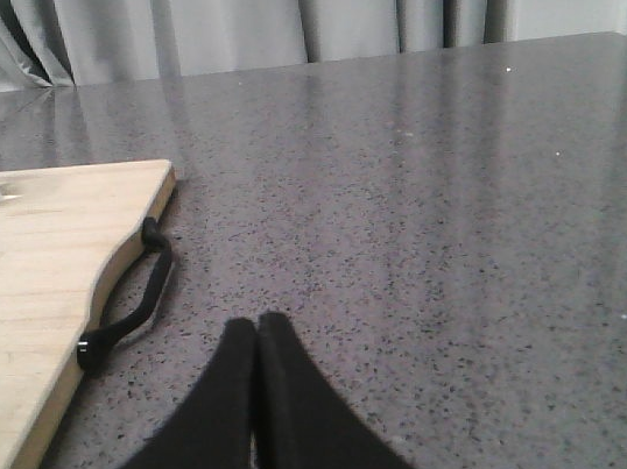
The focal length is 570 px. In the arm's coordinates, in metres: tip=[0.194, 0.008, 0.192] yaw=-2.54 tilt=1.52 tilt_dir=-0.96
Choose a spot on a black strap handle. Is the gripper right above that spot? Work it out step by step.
Black strap handle: pixel (96, 345)
Going straight down, the gripper lands: below the image
Offset right in the image: about -0.074 m
Offset up in the image: about 0.091 m
Image right, in the arm's axes = (cos(yaw), sin(yaw)) = (cos(-2.54), sin(-2.54)) = (-0.824, -0.566)
Image up, in the arm's axes = (-sin(yaw), cos(yaw)) = (0.566, -0.824)
Move = offset right * image right + offset up * image up = -0.074 * (-0.824, -0.566) + 0.091 * (0.566, -0.824) = (0.112, -0.033) m
Goal = tip + move = (0.194, 0.008) + (0.112, -0.033) = (0.306, -0.025) m
Length of the move = sqrt(0.112^2 + (-0.033)^2) = 0.117 m
Lined up (within 0.02 m)? 0.117 >= 0.02, so no
